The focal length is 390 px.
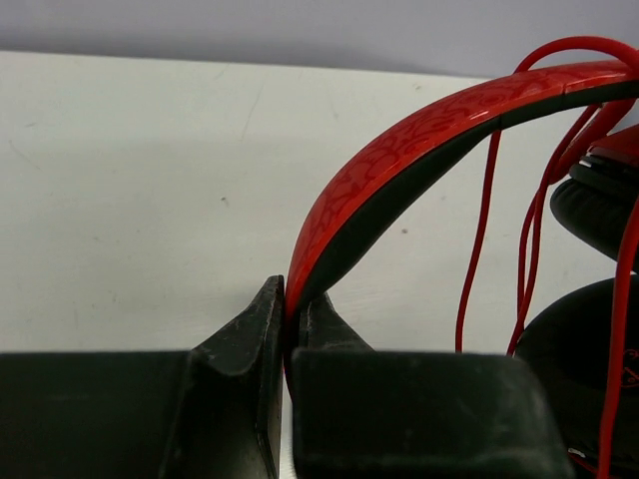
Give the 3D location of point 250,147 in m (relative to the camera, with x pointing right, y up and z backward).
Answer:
(-0.066, 0.103, -0.422)

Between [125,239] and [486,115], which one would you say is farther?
[125,239]

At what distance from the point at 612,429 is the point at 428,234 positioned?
0.329m

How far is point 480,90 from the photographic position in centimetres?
9.6

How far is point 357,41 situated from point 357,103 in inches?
2.78

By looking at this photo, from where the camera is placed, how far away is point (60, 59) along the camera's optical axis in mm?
390

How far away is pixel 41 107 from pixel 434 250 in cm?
43.3

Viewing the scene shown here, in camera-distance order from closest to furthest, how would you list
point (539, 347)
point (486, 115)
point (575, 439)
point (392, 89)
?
point (486, 115) < point (575, 439) < point (539, 347) < point (392, 89)

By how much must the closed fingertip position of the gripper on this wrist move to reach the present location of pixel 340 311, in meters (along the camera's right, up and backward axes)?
(0.035, -0.054, -0.254)

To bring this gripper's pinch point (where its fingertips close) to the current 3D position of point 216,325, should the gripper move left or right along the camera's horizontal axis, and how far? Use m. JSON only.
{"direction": "left", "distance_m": 0.085}

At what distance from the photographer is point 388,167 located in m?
0.095

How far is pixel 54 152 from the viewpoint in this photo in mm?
368

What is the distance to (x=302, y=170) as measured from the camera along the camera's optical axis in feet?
1.414

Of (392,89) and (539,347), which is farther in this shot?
(392,89)

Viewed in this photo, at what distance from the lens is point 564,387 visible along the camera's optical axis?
14.8 cm

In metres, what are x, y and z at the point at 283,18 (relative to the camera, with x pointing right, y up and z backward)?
(-0.031, 0.239, -0.414)

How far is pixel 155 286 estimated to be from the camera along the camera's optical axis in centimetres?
36.2

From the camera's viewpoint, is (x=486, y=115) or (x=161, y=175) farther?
(x=161, y=175)

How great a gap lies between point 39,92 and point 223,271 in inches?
9.86

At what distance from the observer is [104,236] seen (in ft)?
1.185

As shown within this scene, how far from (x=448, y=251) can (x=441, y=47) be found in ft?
0.847

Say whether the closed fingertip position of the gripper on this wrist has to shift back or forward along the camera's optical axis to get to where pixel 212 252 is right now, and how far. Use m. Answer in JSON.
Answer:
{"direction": "forward", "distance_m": 0.234}

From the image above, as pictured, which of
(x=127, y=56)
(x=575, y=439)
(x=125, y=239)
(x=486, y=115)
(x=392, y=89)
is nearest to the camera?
(x=486, y=115)

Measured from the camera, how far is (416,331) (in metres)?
0.420

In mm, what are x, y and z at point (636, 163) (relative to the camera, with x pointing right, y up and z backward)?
(87, 21, -104)

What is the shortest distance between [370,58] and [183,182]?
0.931ft

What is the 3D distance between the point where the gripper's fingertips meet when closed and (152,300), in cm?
25.5
